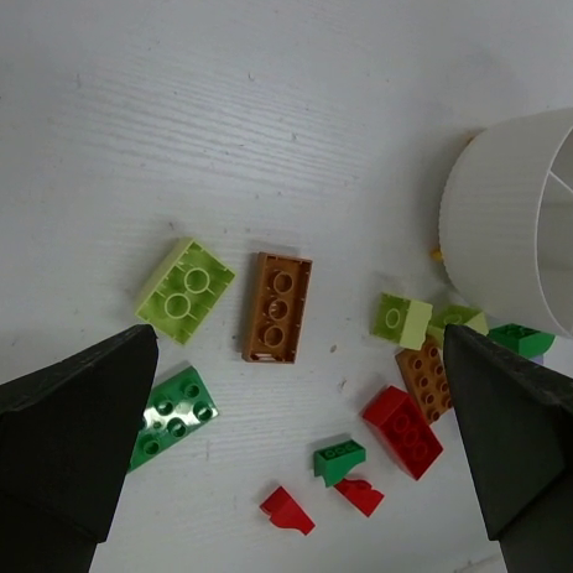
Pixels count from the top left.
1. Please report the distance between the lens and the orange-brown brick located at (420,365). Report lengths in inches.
13.7 in
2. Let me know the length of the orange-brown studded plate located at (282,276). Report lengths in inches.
2.5 in
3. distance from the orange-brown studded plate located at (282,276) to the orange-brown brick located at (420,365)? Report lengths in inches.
5.1 in
